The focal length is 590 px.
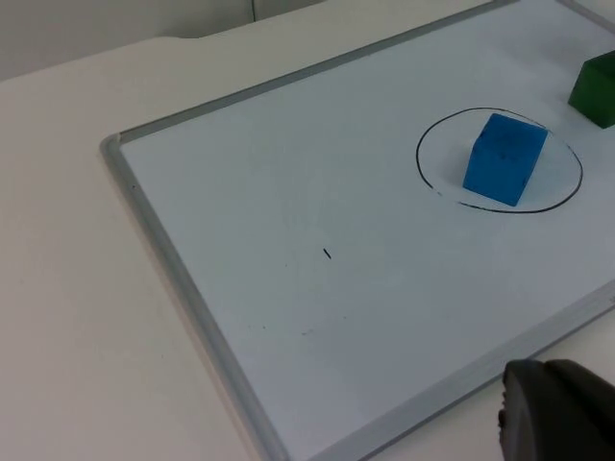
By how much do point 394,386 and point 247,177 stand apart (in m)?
0.24

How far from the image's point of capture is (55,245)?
495mm

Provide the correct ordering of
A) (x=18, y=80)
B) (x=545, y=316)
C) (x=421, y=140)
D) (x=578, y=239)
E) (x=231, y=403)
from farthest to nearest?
(x=18, y=80) > (x=421, y=140) > (x=578, y=239) > (x=545, y=316) > (x=231, y=403)

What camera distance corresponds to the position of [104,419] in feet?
1.30

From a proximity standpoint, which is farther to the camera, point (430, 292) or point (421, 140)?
point (421, 140)

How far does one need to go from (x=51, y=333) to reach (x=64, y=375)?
3.9cm

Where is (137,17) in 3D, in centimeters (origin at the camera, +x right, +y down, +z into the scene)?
(-20.2, -26.1, 69.4)

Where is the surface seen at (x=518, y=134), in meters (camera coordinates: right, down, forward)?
(0.171, -0.088, 0.490)

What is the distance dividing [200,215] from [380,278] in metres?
0.17

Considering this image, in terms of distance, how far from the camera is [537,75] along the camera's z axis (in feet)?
2.08

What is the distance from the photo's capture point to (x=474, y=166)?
0.50 metres

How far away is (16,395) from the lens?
0.41m

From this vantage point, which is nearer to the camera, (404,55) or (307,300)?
(307,300)

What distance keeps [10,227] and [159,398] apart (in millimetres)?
222

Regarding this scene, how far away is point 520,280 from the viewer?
459 millimetres

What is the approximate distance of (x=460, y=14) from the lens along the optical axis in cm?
71.6

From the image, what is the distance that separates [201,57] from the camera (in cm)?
67.4

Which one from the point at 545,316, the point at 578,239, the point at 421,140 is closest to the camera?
the point at 545,316

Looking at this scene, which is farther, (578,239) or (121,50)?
(121,50)

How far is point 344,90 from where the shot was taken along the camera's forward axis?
0.62 meters

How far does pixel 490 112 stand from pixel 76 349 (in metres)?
0.44

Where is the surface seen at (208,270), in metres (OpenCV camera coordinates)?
(-0.083, 0.024, 0.474)

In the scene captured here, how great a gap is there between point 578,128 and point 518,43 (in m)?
0.15
